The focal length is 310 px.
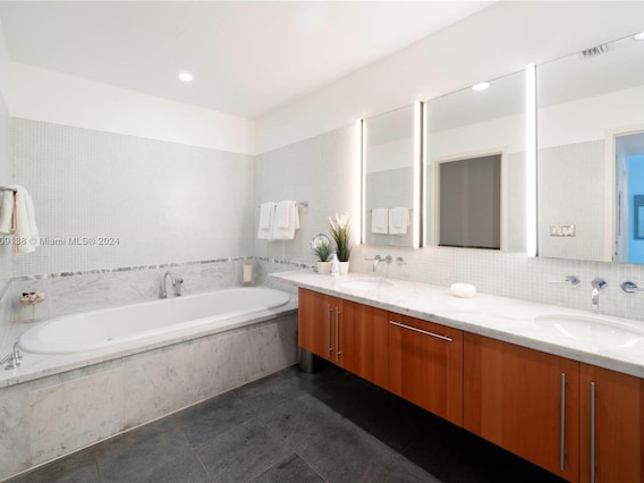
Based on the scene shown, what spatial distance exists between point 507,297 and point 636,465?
2.88 ft

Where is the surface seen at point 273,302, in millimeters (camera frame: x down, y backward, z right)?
(611, -3111, -475)

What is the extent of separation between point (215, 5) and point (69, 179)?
75.9 inches

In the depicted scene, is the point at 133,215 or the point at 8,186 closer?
the point at 8,186

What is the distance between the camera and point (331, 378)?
249 centimetres

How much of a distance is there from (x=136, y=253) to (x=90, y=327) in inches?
28.3

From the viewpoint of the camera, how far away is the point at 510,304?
154 cm

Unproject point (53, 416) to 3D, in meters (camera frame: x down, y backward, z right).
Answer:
(0.94, -1.72, -1.43)

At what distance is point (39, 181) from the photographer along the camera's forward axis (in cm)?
253

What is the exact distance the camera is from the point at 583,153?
1.40 meters

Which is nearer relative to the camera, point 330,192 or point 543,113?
point 543,113

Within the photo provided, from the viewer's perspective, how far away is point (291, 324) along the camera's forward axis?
2.73 meters

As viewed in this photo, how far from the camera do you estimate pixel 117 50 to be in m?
2.27

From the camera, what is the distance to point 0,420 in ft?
5.20

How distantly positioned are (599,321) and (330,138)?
227 centimetres

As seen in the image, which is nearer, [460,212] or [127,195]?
[460,212]

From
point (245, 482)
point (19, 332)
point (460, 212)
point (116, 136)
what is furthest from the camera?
point (116, 136)

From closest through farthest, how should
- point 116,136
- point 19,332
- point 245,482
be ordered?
point 245,482 → point 19,332 → point 116,136

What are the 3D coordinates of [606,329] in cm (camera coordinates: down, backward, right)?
(38, -128, 125)

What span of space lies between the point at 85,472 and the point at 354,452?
1375mm

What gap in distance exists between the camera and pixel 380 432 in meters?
1.83

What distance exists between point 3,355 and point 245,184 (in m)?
2.46

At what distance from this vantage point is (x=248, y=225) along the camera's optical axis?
12.3 ft
